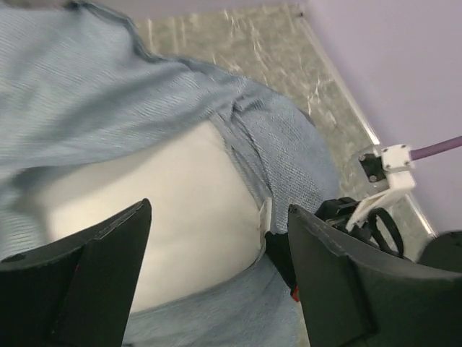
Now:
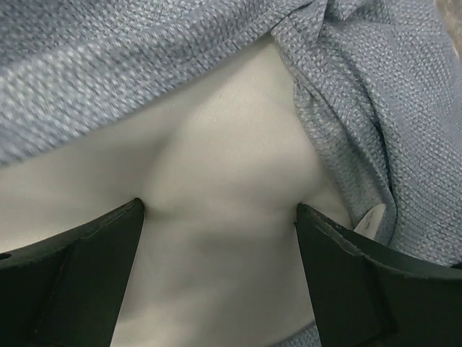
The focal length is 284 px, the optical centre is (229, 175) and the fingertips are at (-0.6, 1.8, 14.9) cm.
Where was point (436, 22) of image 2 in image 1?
[291, 109]
